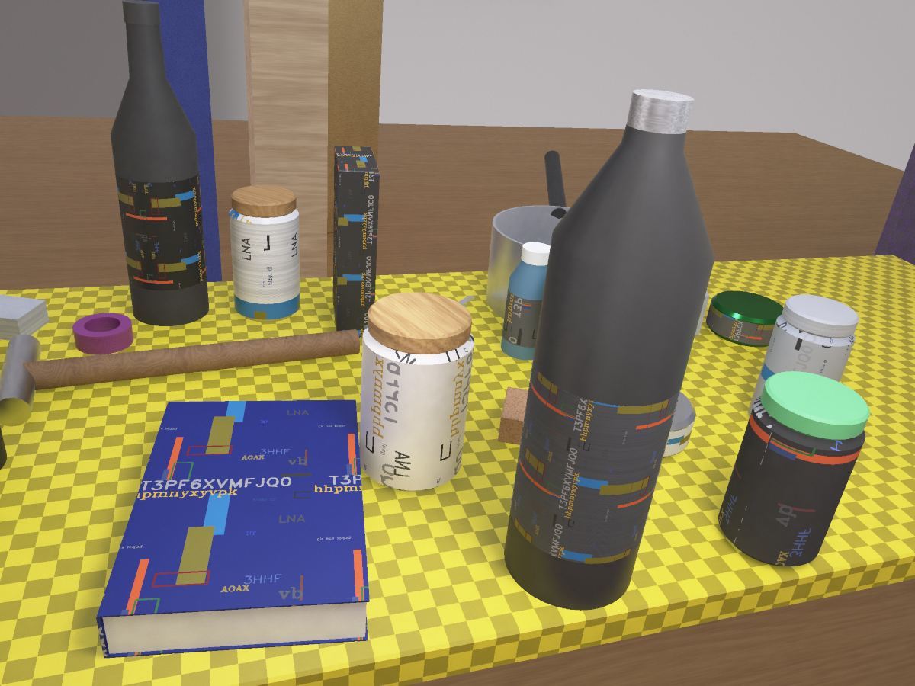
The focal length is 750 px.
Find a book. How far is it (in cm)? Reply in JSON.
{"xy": [242, 533], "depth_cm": 47.0}
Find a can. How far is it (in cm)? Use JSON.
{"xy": [743, 317], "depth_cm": 83.1}
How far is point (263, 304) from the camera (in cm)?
77.9
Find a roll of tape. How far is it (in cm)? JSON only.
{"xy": [103, 333], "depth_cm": 70.6}
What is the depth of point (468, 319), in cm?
53.5
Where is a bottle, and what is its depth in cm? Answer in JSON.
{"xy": [609, 363], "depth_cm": 39.8}
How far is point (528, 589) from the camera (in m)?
0.49
